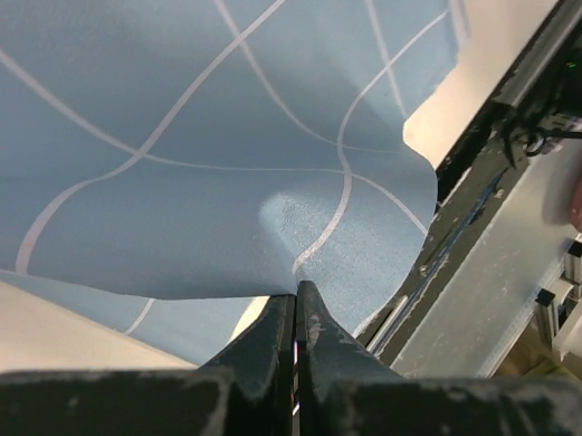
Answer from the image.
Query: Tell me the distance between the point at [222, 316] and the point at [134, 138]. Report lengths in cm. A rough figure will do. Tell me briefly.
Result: Just about 13cm.
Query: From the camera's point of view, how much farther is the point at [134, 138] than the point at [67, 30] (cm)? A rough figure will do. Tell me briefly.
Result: About 3cm further away.
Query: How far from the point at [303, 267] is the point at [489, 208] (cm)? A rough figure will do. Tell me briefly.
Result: Just about 39cm.
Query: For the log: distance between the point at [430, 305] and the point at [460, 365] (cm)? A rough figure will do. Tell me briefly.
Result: They're about 23cm apart.
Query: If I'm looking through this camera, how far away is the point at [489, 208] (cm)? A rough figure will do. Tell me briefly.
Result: Estimated at 47cm.
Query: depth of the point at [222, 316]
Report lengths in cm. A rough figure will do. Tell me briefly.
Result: Looks like 28cm.
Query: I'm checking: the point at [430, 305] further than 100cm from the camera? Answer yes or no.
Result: No.
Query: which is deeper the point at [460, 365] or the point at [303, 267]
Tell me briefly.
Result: The point at [460, 365], I'd say.
